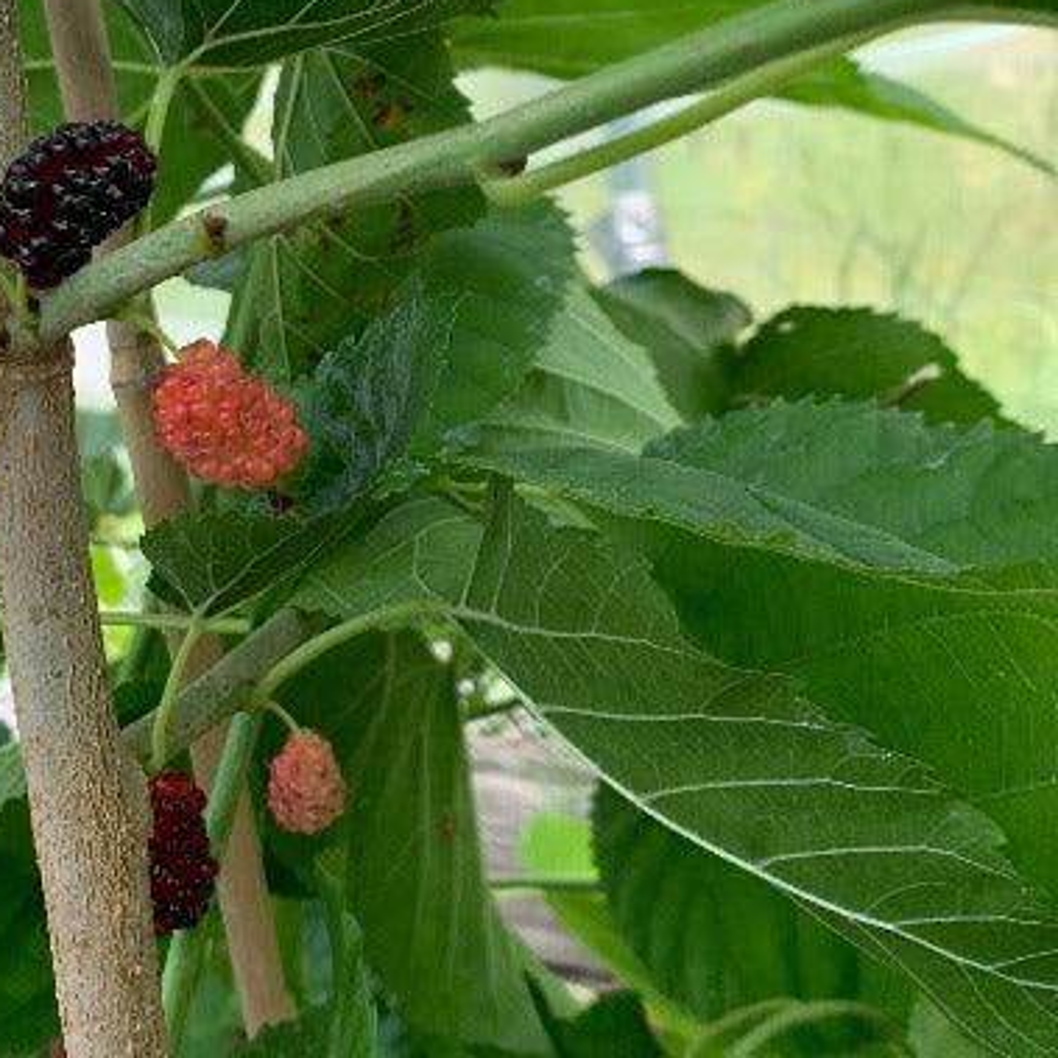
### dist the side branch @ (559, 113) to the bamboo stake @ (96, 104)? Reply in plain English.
Just about 15.9 cm.

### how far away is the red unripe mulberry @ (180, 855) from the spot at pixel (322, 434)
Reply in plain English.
Best guess: 6.3 cm.

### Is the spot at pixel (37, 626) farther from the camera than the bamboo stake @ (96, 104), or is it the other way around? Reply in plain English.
It would be the bamboo stake @ (96, 104).

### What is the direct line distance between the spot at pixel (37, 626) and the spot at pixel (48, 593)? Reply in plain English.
Best guess: 0.4 cm.

